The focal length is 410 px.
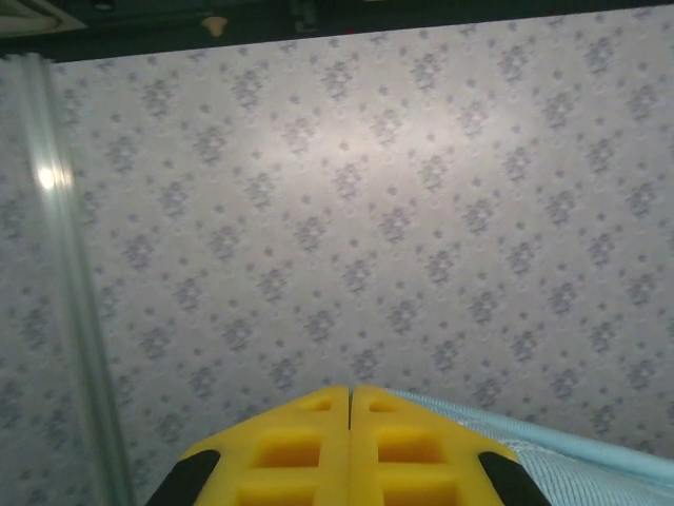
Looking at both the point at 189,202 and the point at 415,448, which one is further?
the point at 189,202

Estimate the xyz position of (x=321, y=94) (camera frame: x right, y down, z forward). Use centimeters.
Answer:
(-2.6, -20.4, 53.0)

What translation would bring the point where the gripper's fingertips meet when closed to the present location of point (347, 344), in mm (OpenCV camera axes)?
(6, 92, 489)

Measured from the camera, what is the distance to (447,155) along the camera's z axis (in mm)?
548

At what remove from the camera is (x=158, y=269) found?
55.6cm

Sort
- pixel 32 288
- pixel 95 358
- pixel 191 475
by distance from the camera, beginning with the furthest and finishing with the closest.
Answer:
pixel 95 358, pixel 32 288, pixel 191 475

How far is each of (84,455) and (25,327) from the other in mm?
202

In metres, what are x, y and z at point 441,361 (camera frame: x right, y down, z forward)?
(0.142, 0.153, 0.590)

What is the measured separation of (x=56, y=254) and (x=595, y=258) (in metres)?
0.722

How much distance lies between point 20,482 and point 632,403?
798 mm

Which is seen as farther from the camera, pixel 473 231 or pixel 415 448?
pixel 473 231

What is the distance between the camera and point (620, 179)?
561mm

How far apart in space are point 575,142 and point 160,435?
2.330 feet

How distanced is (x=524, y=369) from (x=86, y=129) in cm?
68.1

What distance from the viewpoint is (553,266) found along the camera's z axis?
576 mm

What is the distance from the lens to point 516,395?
60.2 cm

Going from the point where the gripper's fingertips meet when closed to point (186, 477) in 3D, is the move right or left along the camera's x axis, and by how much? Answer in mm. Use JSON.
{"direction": "left", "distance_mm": 23}

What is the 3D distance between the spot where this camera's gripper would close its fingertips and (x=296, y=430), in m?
0.024

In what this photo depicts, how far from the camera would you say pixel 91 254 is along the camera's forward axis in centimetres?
54.9

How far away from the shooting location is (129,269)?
1.818 feet

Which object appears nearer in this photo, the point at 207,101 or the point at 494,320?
the point at 207,101

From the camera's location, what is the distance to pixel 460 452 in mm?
62

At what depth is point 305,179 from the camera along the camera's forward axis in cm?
54.5

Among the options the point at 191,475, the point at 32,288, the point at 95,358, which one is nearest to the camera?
the point at 191,475

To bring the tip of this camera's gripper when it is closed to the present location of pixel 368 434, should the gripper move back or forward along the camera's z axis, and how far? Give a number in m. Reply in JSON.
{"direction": "back", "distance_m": 0.025}

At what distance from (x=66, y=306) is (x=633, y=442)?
0.831 meters

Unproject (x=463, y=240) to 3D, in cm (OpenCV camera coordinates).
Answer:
(16.7, -1.8, 56.6)
